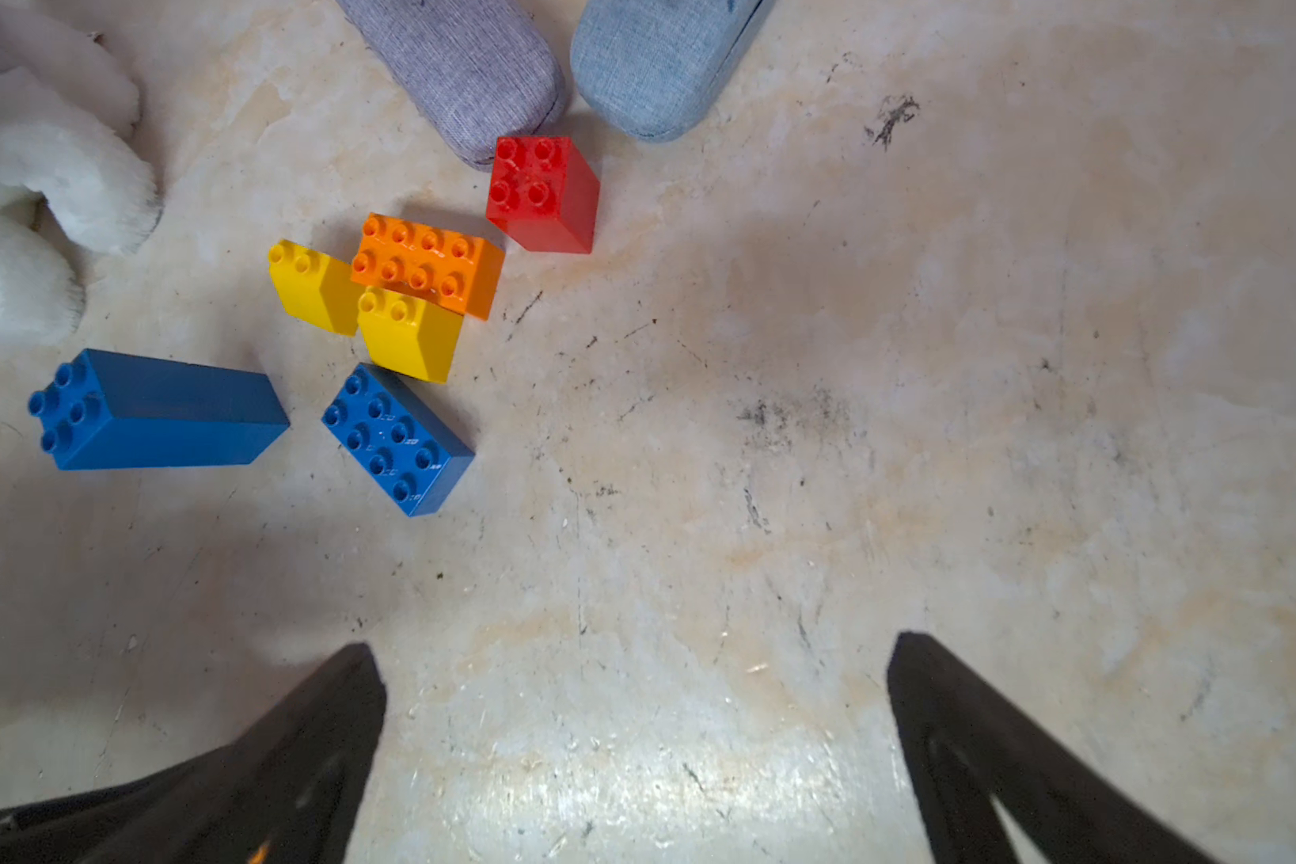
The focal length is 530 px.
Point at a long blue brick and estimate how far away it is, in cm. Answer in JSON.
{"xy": [154, 411], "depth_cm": 21.5}
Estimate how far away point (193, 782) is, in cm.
6.6
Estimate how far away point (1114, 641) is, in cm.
18.0
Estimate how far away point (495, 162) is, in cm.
21.8
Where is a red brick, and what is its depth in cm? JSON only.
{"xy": [543, 193], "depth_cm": 20.8}
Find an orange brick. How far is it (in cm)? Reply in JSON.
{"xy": [428, 264], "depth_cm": 24.2}
